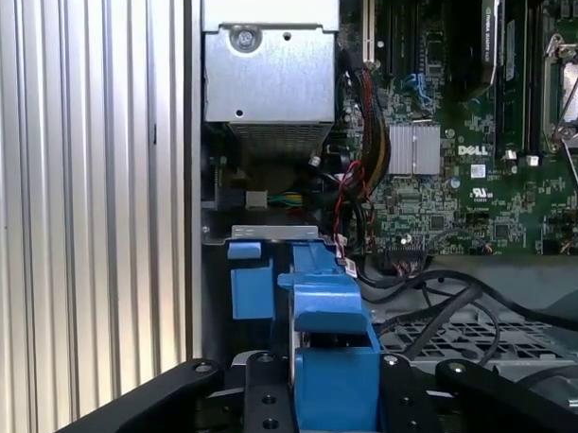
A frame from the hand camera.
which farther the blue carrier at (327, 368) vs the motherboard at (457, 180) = The motherboard.
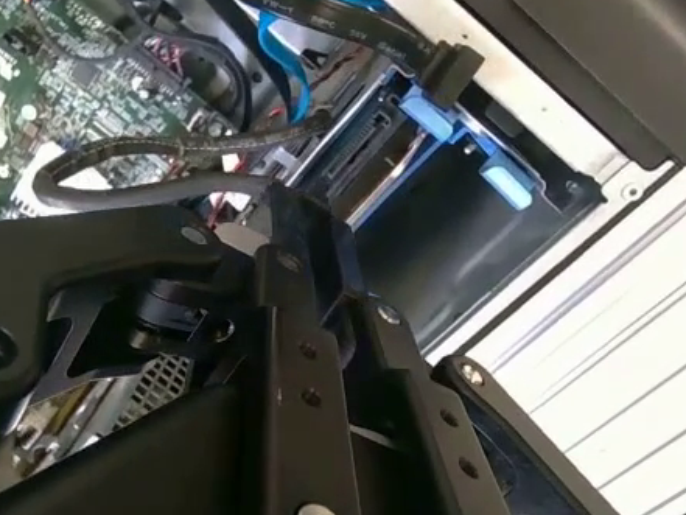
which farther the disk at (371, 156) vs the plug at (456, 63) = The disk.
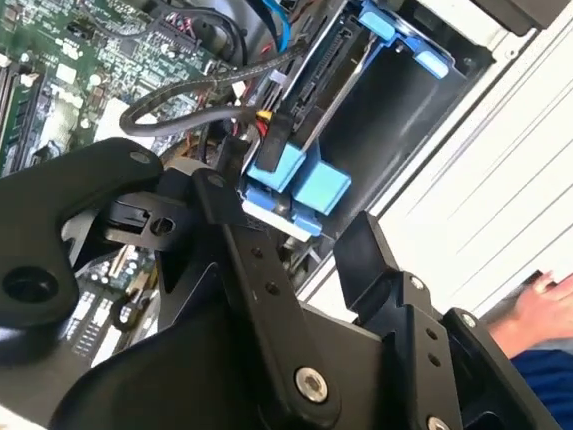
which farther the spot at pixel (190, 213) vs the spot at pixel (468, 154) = The spot at pixel (468, 154).
